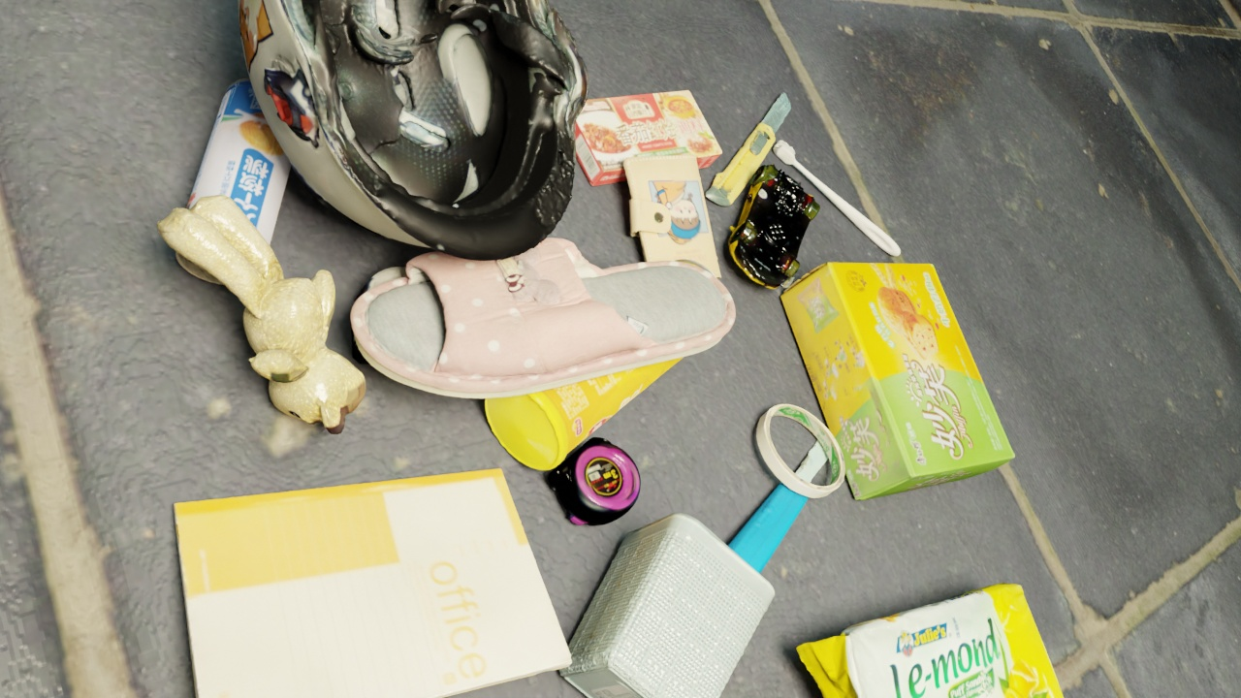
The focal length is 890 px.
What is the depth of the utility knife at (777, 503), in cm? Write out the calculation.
Edge pixels: (827, 455), (742, 559)
Physical size parallel to the image plane ≈ 10.9 cm
Apparent size = √((827 - 742)² + (559 - 455)²) = 134 px
Depth = focal length × physical size / apparent size = 890 × 10.9 / 134 = 72.4 cm
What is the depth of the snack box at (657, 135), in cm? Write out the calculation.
Edge pixels: (575, 153), (712, 130)
Physical size parallel to the image plane ≈ 12.7 cm
Apparent size = √((712 - 575)² + (153 - 130)²) = 139 px
Depth = focal length × physical size / apparent size = 890 × 12.7 / 139 = 81.3 cm
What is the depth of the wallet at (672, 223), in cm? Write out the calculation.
Edge pixels: (690, 154), (717, 276)
Physical size parallel to the image plane ≈ 11.0 cm
Apparent size = √((717 - 690)² + (276 - 154)²) = 125 px
Depth = focal length × physical size / apparent size = 890 × 11.0 / 125 = 78.3 cm
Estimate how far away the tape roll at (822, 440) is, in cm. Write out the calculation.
Edge pixels: (764, 412), (837, 490)
Physical size parallel to the image plane ≈ 9.0 cm
Apparent size = √((837 - 764)² + (490 - 412)²) = 107 px
Depth = focal length × physical size / apparent size = 890 × 9.0 / 107 = 74.9 cm
